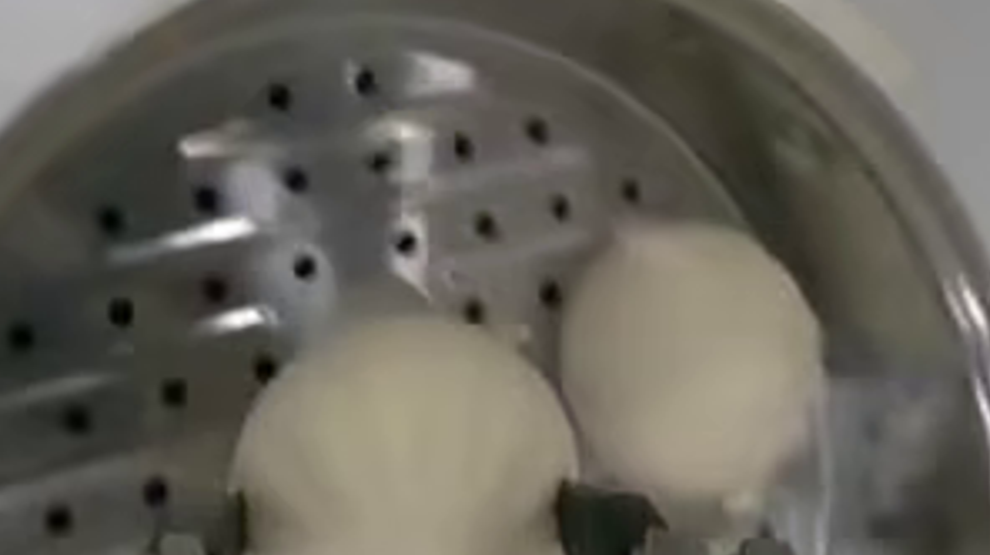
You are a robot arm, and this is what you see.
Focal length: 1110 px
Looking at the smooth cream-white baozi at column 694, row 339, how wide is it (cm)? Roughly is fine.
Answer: 7
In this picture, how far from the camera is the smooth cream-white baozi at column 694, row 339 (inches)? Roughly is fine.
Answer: 11
